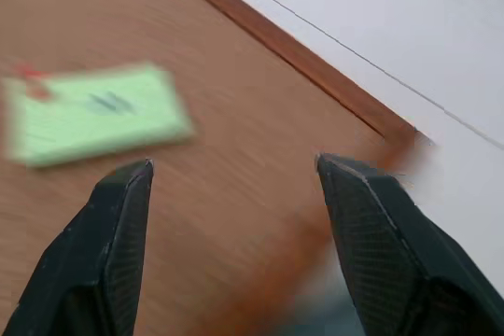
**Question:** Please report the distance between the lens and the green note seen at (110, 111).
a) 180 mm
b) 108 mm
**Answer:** a

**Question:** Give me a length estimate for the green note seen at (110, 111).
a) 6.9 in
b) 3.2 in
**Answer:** b

